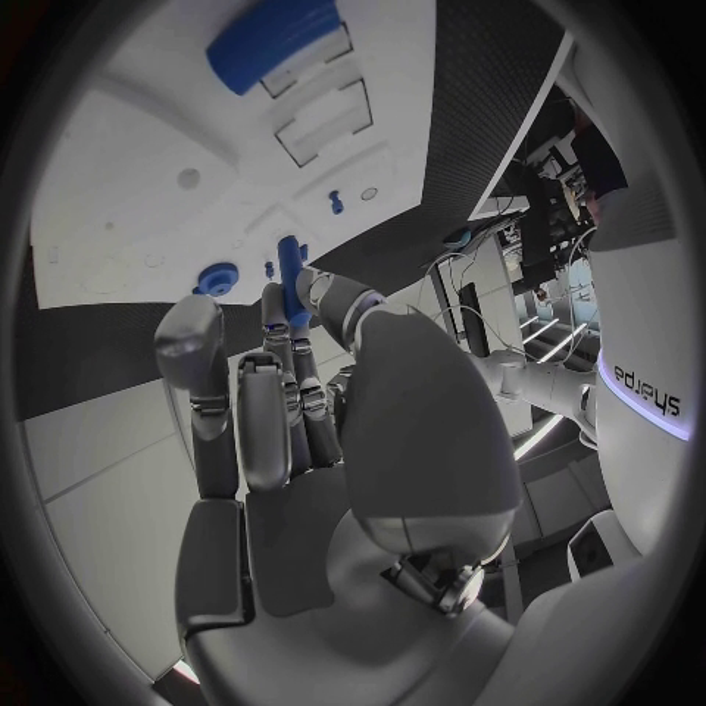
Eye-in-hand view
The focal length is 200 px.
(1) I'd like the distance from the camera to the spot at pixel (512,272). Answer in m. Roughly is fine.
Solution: 2.19 metres from the camera.
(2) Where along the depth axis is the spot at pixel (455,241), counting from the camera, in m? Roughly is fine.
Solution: 0.56 metres.
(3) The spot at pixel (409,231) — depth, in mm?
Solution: 430 millimetres from the camera.
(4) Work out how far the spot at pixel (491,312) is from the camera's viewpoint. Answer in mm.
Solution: Somewhere near 1215 millimetres.
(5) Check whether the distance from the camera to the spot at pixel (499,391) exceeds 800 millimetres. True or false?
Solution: false
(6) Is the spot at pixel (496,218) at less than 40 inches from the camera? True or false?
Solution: true
